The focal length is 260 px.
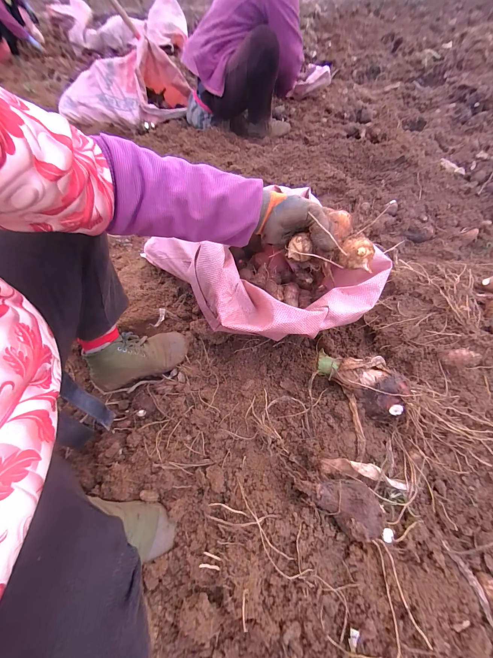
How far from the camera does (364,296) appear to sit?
543 millimetres

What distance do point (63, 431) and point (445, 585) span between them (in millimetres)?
624

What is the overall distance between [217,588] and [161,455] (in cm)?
22.7

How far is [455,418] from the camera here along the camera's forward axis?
51.3cm

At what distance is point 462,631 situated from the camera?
14.92 inches

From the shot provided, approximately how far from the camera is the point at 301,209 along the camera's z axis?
1.169 ft

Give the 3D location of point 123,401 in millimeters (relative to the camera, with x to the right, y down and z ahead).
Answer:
(-285, 167, 594)

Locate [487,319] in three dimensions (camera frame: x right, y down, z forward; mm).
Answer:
(544, -22, 577)

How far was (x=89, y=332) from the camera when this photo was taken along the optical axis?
1.667 ft

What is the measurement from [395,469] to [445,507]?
12.0 centimetres

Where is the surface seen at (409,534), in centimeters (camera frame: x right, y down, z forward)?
(28.1, 35.3, 44.1)

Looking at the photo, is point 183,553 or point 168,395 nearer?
point 183,553

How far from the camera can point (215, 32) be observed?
1.02 meters

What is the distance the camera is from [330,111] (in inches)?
54.92

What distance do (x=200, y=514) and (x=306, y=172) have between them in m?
1.16

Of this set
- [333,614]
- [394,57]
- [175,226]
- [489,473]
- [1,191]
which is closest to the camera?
[1,191]

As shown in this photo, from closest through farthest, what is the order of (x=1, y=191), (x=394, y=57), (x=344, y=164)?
(x=1, y=191) → (x=344, y=164) → (x=394, y=57)

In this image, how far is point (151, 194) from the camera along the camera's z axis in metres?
0.31

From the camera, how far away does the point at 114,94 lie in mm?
1306

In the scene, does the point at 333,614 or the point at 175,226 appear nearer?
the point at 175,226

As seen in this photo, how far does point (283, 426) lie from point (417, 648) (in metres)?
0.34

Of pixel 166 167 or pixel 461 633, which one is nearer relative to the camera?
pixel 166 167

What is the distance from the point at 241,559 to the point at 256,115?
5.225 feet
